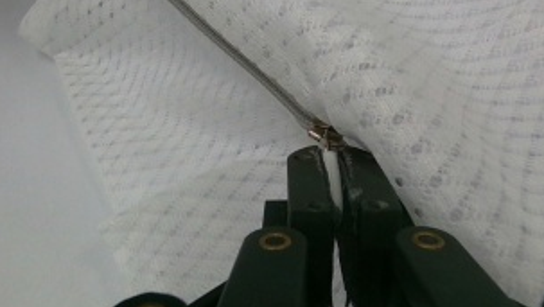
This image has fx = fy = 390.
<question>Is the camera more than 6 centimetres away from the small shiny metal slider at (325, 137)?</question>
<answer>yes</answer>
<question>What's the depth of point (112, 252) in this frame? Reply in plain English.</question>
<answer>The picture puts point (112, 252) at a depth of 13.8 centimetres.</answer>
<question>Checking: how far is point (313, 99) from my camera right now? Reply in plain English.</question>
<answer>From the lens, point (313, 99) is about 10.0 centimetres away.</answer>
<question>what is distance of point (272, 236) to the camera
Reply in plain English.</question>
<answer>Looking through the camera, point (272, 236) is about 7.2 centimetres away.</answer>
<question>please estimate depth for point (112, 139)
Reply in plain English.</question>
<answer>Point (112, 139) has a depth from the camera of 15.9 centimetres.</answer>
<question>Is it the case that point (404, 257) is closer to the camera than point (29, 209)?</question>
<answer>yes</answer>
<question>Work out how far point (404, 257) is from the small shiny metal slider at (325, 137). Reply in plain English.</question>
<answer>Measured point to point, point (404, 257) and the small shiny metal slider at (325, 137) are 4.2 centimetres apart.</answer>
